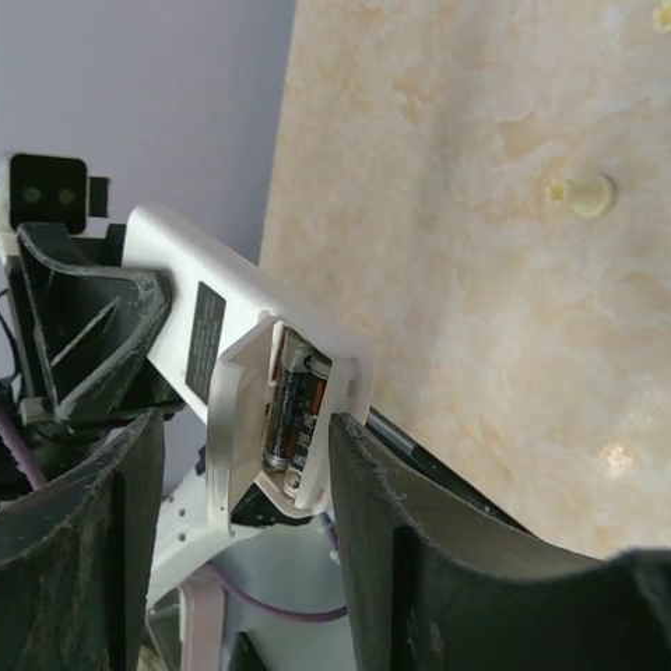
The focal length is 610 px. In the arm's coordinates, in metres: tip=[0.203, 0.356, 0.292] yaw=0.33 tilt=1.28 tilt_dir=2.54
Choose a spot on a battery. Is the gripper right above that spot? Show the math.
Battery: pixel (320, 366)
Going straight down, the gripper lands at: (245, 422)
Error right in the image: about 0.009 m
Error up in the image: about 0.014 m
Image right, in the arm's axes = (cos(yaw), sin(yaw)) = (cos(0.33), sin(0.33)) = (0.946, 0.324)
Image up, in the arm's axes = (-sin(yaw), cos(yaw)) = (-0.324, 0.946)
Move = error right * image right + error up * image up = 0.009 * (0.946, 0.324) + 0.014 * (-0.324, 0.946) = (0.004, 0.016) m
New position = tip + move = (0.203, 0.356) + (0.004, 0.016) = (0.207, 0.372) m
Length of the move = sqrt(0.004^2 + 0.016^2) = 0.016 m
Lined up (within 0.02 m)? 0.016 < 0.02, so yes
